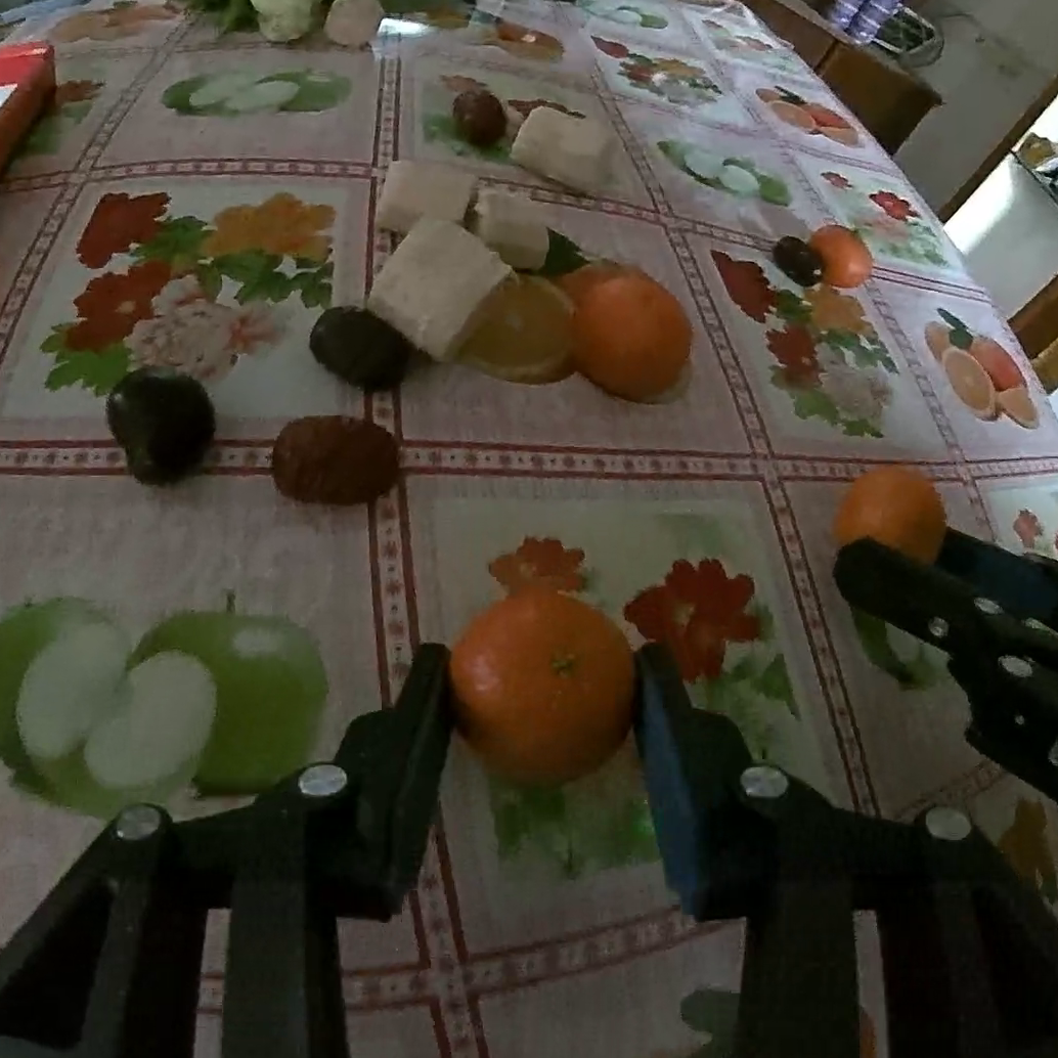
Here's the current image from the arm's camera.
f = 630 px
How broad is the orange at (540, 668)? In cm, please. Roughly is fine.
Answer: 3 cm
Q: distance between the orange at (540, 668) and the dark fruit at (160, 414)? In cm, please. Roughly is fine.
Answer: 10 cm
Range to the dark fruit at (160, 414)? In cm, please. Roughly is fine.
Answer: 12 cm
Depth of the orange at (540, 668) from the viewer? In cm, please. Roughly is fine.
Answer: 10 cm
